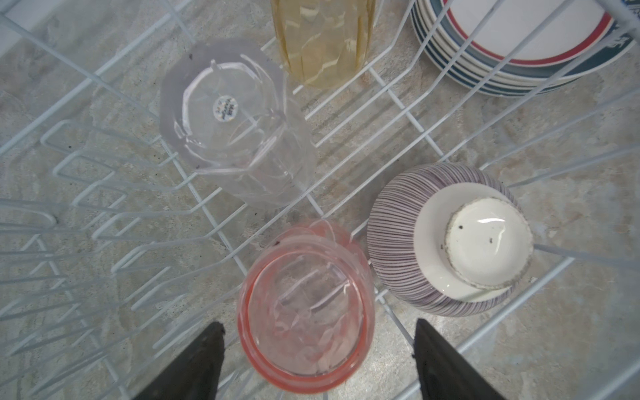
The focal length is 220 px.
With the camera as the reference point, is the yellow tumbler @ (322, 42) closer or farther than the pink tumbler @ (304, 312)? farther
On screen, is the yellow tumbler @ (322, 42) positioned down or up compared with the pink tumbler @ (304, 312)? up
